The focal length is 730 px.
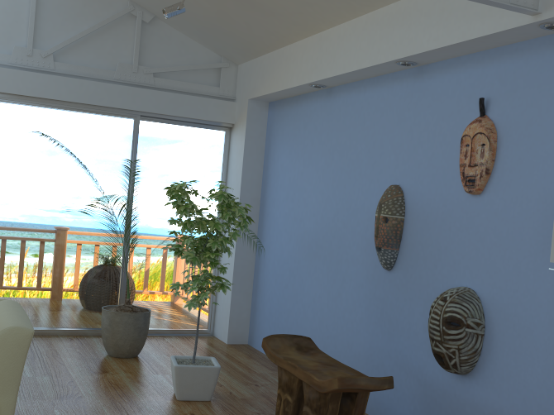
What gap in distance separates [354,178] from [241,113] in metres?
1.94

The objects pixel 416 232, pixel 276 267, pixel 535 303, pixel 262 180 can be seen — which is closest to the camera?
pixel 535 303

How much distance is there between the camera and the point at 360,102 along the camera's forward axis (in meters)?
5.09

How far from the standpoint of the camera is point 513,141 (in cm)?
362

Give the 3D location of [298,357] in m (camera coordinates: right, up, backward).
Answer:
(0.12, -0.85, -4.13)

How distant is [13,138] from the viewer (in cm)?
616

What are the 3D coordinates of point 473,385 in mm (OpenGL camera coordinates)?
(1013, -919, -3742)

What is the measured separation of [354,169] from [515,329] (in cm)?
190

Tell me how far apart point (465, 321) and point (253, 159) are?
3.30m

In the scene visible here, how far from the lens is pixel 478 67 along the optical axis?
392cm

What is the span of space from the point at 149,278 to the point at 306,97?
2216 millimetres

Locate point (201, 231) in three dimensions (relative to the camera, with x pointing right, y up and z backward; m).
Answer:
(-0.48, -0.15, -4.64)

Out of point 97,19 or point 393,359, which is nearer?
point 393,359

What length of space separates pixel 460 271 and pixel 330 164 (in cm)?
176

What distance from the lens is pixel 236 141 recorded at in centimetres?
677

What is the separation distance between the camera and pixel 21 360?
328 cm

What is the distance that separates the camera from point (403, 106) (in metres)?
4.57

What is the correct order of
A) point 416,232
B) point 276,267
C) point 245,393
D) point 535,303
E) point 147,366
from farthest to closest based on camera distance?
point 276,267 → point 147,366 → point 245,393 → point 416,232 → point 535,303

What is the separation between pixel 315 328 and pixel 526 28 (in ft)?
9.26

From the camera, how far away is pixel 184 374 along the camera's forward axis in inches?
180

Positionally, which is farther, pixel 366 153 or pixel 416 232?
pixel 366 153

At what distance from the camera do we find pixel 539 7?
3.24 meters

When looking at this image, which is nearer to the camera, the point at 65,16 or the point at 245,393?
the point at 245,393
